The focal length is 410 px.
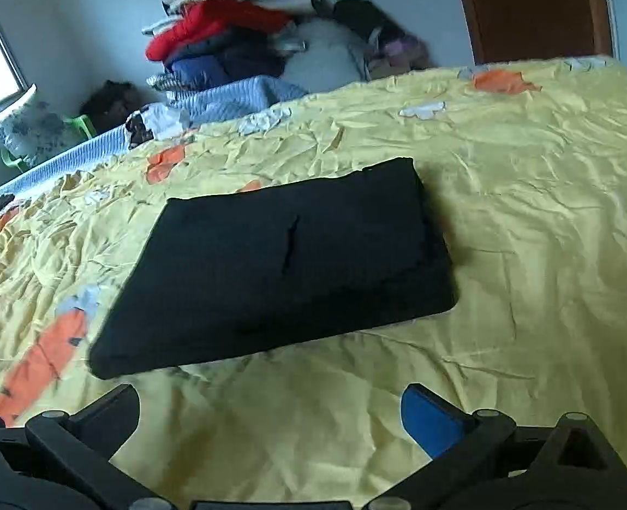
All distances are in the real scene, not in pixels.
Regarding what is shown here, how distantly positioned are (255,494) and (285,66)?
195.9 cm

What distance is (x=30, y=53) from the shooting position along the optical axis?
2.070 m

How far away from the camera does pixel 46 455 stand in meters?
0.062

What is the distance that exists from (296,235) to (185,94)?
1.670 m

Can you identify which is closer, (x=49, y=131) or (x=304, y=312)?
(x=304, y=312)

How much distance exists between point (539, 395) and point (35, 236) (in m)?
0.788

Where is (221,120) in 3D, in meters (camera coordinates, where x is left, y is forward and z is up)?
(0.220, 0.956, 0.335)

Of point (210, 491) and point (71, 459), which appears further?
point (210, 491)

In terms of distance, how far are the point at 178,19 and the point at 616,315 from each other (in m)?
2.260

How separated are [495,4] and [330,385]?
95.96 inches

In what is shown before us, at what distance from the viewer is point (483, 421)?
0.285ft

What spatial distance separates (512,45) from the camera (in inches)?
77.16

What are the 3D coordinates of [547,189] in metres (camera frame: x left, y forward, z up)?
(-0.199, 0.304, 0.059)

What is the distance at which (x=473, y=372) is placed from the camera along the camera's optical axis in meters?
0.205

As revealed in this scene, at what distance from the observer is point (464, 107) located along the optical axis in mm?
478

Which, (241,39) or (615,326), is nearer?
(615,326)

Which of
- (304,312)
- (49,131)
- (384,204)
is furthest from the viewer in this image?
(49,131)

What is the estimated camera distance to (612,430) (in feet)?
0.481

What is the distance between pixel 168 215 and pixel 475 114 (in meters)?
0.378

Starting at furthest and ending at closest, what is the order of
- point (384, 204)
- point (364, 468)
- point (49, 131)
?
1. point (49, 131)
2. point (384, 204)
3. point (364, 468)

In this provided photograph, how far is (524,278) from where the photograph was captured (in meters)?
0.243

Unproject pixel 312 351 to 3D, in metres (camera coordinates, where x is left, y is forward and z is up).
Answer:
(0.000, 0.253, -0.061)

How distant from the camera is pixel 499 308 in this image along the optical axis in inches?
9.19
